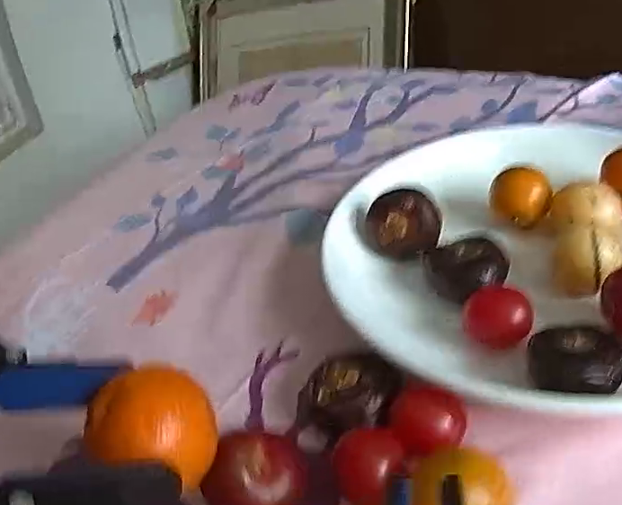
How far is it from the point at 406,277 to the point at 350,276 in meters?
0.04

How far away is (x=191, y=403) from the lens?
6.43 inches

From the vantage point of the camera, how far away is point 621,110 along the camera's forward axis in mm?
439

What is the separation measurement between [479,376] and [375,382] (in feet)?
0.15

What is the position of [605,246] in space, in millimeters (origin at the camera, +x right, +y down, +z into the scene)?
(138, -7, 238)

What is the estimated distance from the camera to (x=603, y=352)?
7.45 inches

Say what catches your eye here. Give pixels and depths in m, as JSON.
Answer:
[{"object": "dark red plum", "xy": [255, 477], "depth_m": 0.182}]

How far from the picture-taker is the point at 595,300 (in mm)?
247

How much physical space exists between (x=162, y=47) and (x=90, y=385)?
150.3cm

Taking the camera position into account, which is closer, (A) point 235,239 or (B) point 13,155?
(A) point 235,239

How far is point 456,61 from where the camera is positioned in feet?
3.81

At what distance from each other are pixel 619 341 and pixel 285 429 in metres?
0.15

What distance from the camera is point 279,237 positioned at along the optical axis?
0.37 m

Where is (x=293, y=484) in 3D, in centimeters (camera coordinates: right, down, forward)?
(-0.8, 8.2, 18.6)

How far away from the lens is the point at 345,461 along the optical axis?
0.19 metres

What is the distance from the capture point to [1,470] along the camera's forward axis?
26.6 centimetres

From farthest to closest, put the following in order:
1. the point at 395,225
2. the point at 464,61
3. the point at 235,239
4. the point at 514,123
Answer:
the point at 464,61 > the point at 514,123 > the point at 235,239 > the point at 395,225

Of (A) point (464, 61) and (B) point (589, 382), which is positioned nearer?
(B) point (589, 382)
